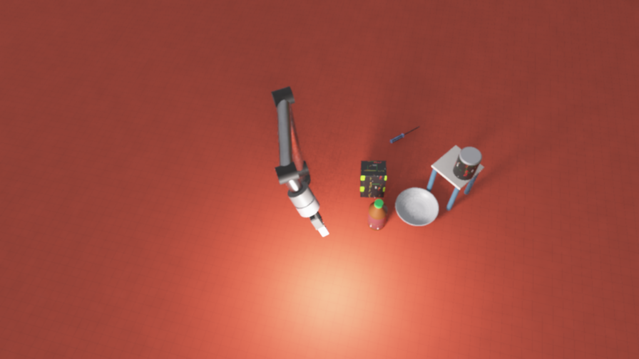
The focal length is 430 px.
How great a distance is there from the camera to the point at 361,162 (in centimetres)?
159.9

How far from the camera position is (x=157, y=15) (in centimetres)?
234.5

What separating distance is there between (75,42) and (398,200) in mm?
1887

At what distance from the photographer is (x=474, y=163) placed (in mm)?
1415

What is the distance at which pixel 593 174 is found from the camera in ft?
5.599

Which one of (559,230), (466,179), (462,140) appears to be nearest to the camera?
(466,179)

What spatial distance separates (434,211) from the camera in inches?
64.67

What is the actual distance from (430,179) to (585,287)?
639 millimetres

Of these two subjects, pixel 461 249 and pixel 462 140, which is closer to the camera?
pixel 461 249

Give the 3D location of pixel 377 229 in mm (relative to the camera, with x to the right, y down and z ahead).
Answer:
(221, 191, 1633)

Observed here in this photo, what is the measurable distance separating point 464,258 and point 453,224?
135 mm

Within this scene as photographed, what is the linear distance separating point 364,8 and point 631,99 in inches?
51.58

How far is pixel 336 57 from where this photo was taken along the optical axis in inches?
82.99

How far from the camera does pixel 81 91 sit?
6.879 feet

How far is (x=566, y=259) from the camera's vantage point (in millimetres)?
1543

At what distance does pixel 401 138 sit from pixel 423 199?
30.6 centimetres

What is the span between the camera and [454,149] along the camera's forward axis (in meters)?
1.577

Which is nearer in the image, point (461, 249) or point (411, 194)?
point (461, 249)

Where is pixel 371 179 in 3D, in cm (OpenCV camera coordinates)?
(19.1, -0.1, 158.6)

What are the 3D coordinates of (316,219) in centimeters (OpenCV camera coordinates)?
(-1.1, 13.3, 141.9)

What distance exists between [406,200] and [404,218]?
0.266 ft

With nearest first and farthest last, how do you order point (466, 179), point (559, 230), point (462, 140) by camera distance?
point (466, 179) < point (559, 230) < point (462, 140)

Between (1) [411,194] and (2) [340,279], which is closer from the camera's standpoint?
(2) [340,279]
